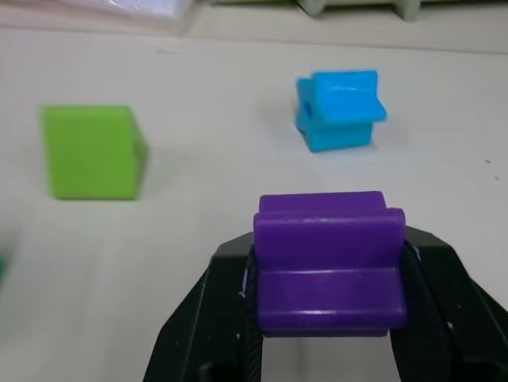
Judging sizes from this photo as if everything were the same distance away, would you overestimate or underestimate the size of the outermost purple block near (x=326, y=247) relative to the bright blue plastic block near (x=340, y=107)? overestimate
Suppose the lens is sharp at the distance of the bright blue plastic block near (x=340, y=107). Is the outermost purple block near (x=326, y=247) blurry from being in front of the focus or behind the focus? in front of the focus
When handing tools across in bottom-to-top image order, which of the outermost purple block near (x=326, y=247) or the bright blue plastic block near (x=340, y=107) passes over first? the outermost purple block
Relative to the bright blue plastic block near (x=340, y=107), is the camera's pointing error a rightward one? no
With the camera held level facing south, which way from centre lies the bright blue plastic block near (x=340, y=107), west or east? west
